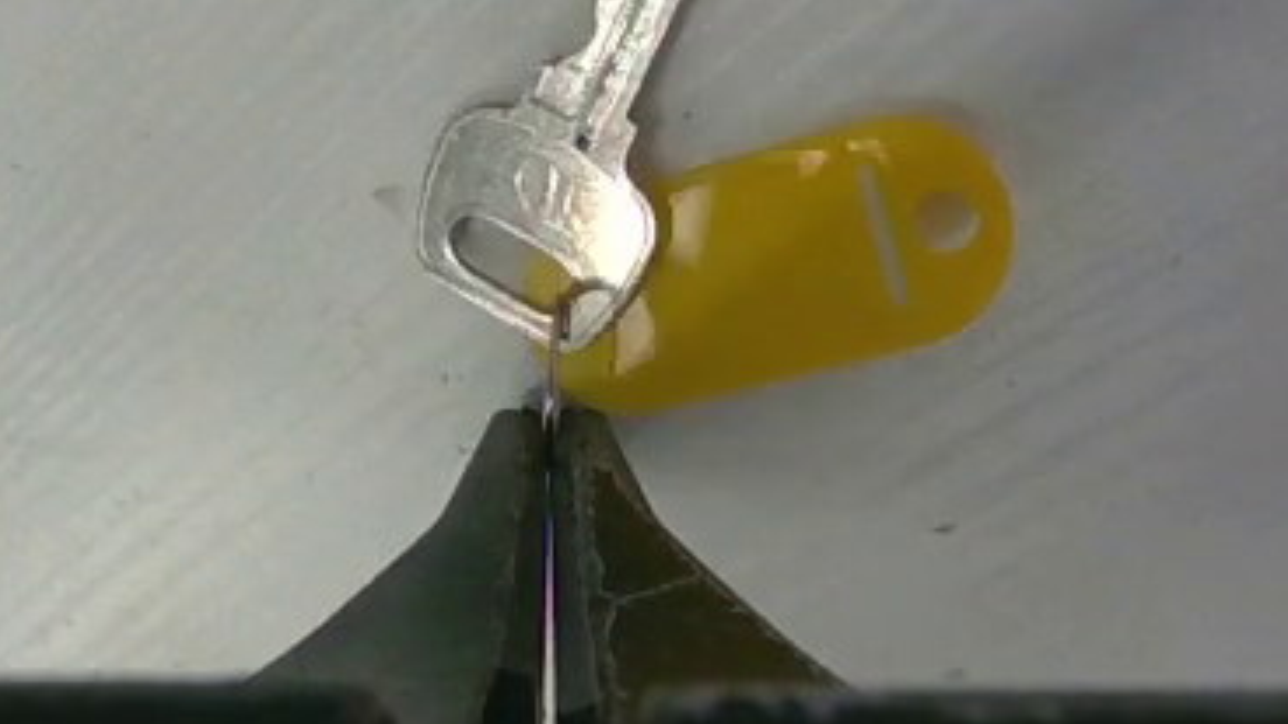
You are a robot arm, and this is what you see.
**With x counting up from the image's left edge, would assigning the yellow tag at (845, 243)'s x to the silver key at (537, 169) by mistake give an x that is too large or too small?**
Too large

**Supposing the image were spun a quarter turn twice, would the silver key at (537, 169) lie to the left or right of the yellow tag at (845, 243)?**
Right

